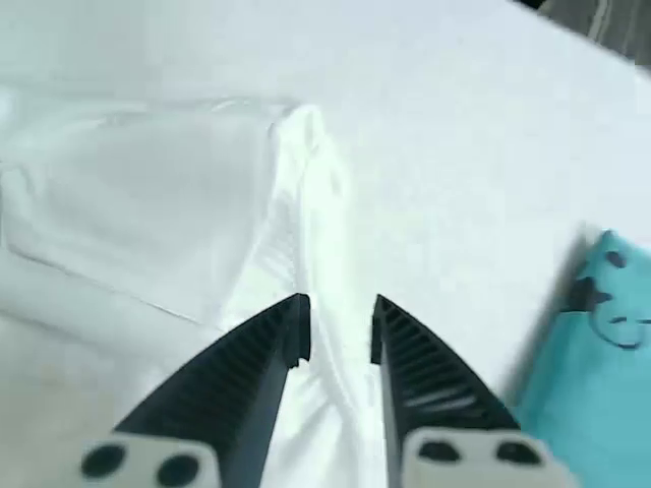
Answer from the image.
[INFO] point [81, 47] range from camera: 24 cm
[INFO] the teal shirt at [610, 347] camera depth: 23 cm
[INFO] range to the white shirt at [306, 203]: 24 cm
